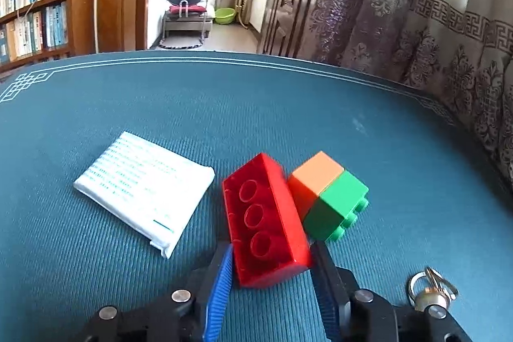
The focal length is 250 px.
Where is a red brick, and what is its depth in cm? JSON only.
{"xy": [264, 221], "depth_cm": 11.4}
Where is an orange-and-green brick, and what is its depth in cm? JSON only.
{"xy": [329, 194], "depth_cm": 12.9}
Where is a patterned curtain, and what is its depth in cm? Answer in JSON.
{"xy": [458, 33], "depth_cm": 29.8}
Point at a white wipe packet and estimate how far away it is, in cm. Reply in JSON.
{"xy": [143, 186], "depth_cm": 12.3}
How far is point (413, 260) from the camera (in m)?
0.15
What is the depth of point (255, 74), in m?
0.27
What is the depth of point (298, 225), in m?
0.12
